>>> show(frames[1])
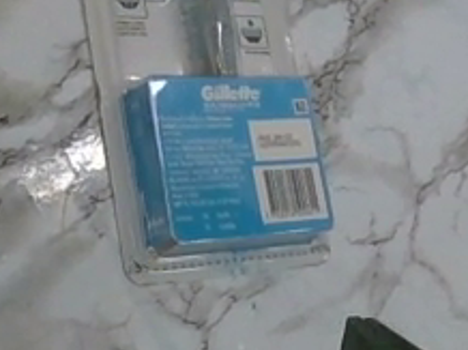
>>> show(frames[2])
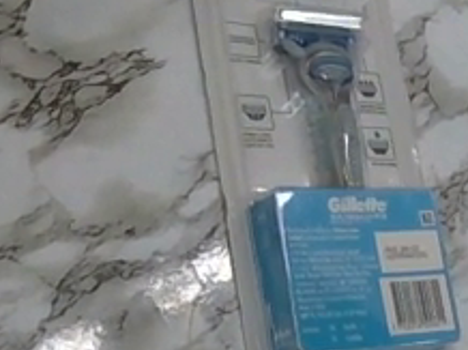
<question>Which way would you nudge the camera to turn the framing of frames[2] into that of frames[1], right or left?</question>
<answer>Right</answer>
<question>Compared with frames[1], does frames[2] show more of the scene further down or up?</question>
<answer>Up</answer>
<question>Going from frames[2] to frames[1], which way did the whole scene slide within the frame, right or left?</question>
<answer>Left</answer>
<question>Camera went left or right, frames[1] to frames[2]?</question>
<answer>Left</answer>
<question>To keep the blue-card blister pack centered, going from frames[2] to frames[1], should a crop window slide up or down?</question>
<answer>Up</answer>
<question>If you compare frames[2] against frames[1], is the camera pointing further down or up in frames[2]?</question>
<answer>Up</answer>
